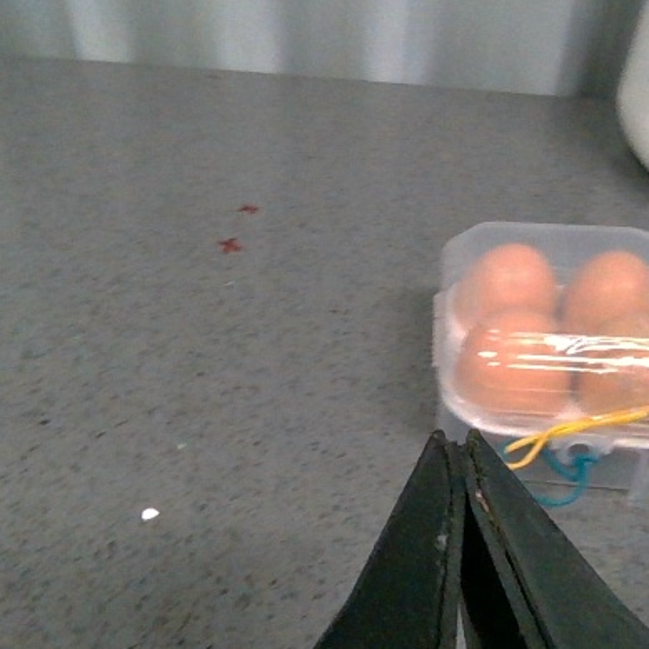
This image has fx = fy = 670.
I'd like to know the width of the egg at (511, 371). Give it in cm.
~3.7cm.
Give me the depth of the egg at (511, 371). Give it in cm.
~23.0cm.
What's the range from the camera to the box? Give it in cm.
~23.8cm.
